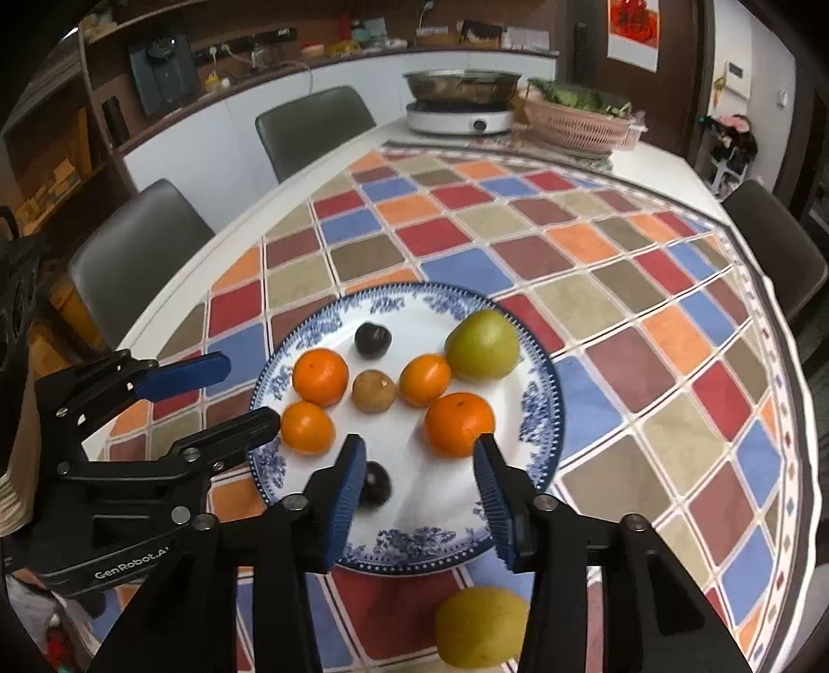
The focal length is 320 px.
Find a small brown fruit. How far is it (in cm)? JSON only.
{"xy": [373, 391], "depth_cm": 19.9}
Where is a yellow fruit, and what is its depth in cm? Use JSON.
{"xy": [482, 627], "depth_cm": 9.9}
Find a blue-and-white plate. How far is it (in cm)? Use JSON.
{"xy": [544, 403], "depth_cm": 19.5}
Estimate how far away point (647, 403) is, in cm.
19.7
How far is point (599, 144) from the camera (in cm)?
43.6
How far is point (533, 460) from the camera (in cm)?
17.5
